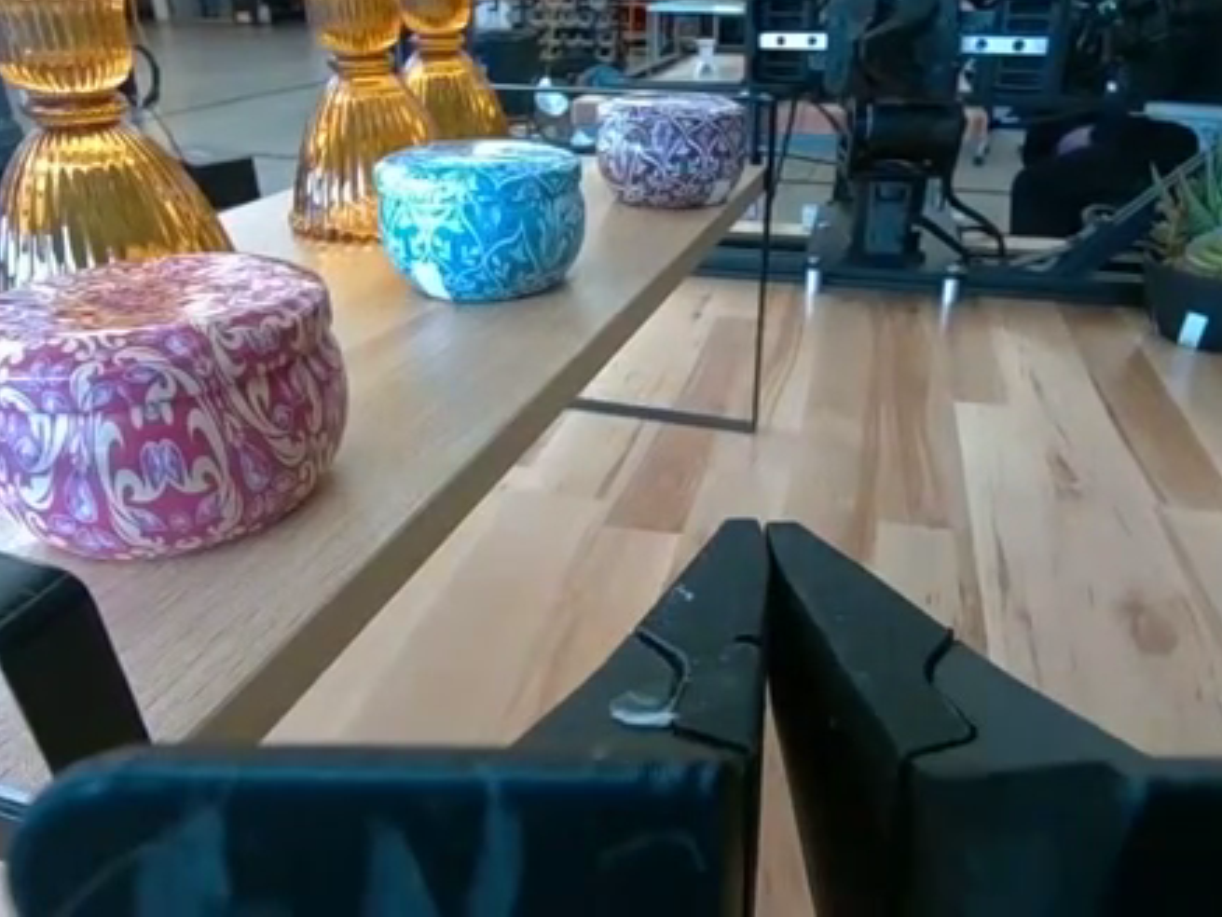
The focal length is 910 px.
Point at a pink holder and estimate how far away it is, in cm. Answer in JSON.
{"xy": [138, 401], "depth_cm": 14.0}
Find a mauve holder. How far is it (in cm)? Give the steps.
Position in the image: (675, 149)
Opposite edges: (597, 150), (748, 150)
Size in the image = 748 - 597 = 151 px
Real size ≈ 6.2 cm
Distance = focal length × real size / size in the image = 910 × 6.2 / 151 = 37.4 cm
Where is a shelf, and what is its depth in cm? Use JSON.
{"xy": [437, 381], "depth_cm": 23.0}
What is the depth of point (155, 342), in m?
0.14
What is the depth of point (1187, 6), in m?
1.44
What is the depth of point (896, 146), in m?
0.69
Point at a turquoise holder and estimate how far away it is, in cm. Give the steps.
Position in the image: (479, 213)
Opposite edges: (378, 222), (583, 222)
Size in the image = 583 - 378 = 205 px
Real size ≈ 6.2 cm
Distance = focal length × real size / size in the image = 910 × 6.2 / 205 = 27.5 cm
